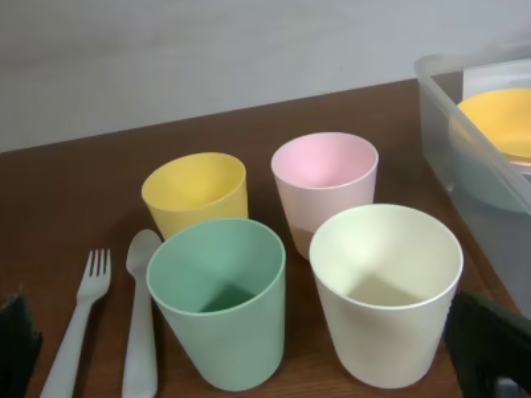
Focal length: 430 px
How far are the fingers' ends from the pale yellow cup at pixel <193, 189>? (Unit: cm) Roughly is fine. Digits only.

26

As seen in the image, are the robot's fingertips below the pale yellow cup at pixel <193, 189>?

yes

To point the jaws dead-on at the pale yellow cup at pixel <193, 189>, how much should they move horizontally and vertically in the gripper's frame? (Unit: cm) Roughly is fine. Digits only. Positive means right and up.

(-4, -10)

